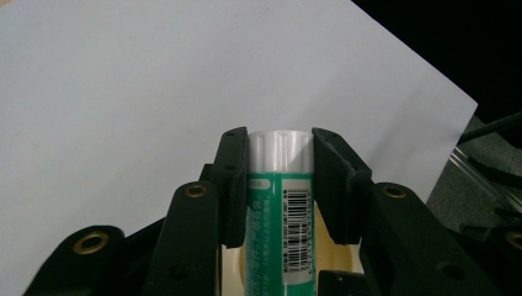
The depth at the white cap at <281, 148> is 9.0 cm.
Seen from the camera, the glue stick at <280, 243> lies at a depth of 8.1 cm.
Measured across, the white cap at <281, 148> comes to 1.4 cm.
